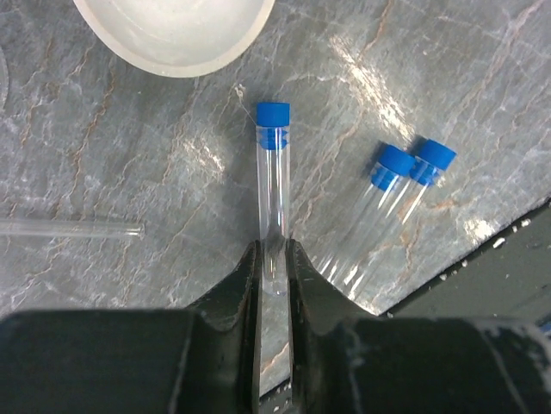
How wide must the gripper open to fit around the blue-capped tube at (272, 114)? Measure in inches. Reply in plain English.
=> 0.5 in wide.
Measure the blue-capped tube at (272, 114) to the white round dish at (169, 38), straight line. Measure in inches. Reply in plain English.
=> ~1.6 in
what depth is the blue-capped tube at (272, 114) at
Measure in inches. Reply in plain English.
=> About 4.8 in.
